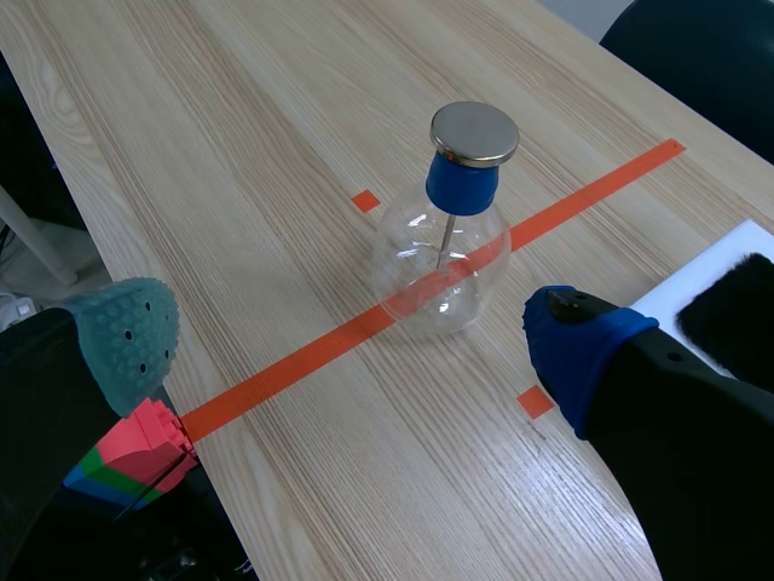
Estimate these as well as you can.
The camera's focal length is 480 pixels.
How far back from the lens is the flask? 28 cm
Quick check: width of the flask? 8 cm
